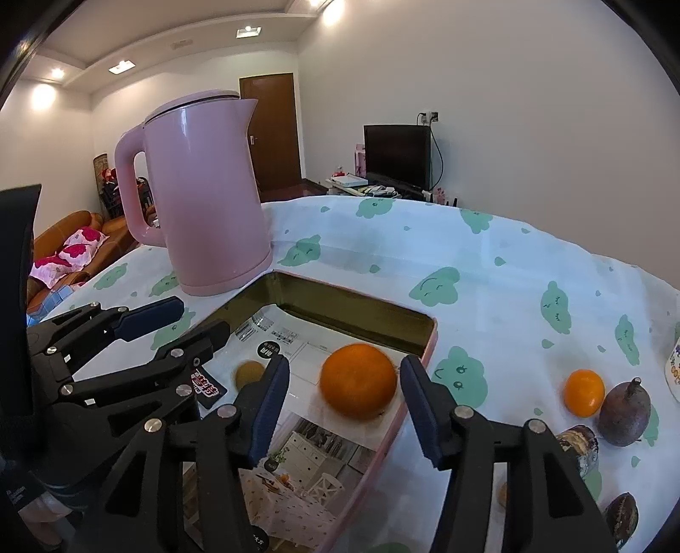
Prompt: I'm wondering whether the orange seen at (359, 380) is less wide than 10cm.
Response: Yes

